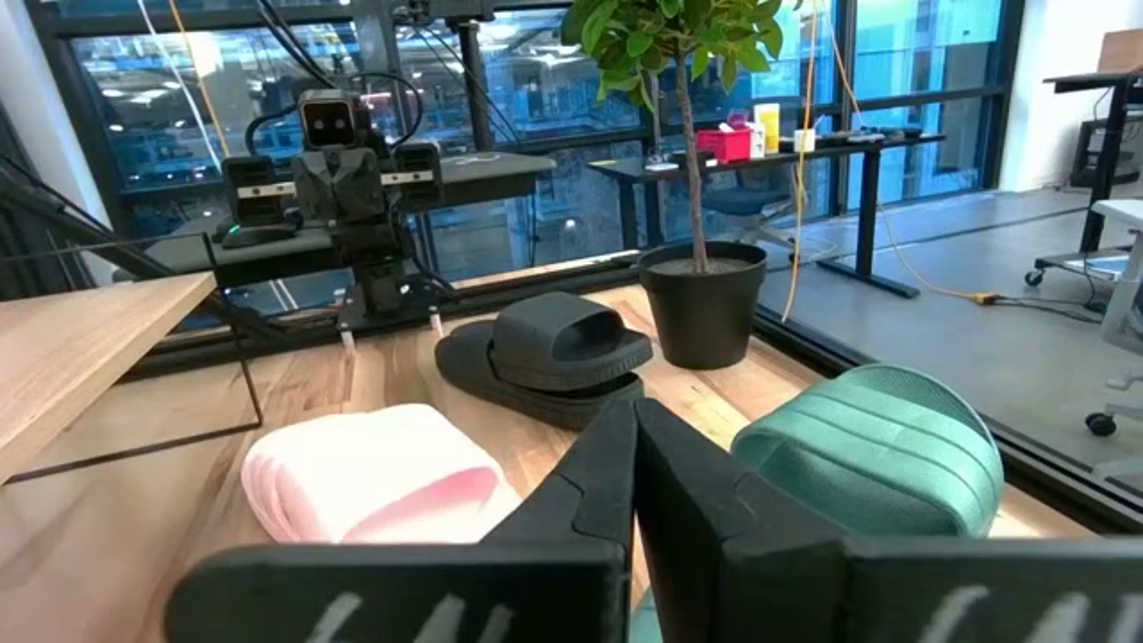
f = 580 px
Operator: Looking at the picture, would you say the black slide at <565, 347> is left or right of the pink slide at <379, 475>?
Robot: right
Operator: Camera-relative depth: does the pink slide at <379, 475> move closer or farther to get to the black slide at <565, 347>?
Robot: farther
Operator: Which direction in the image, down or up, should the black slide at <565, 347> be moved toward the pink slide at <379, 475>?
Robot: down
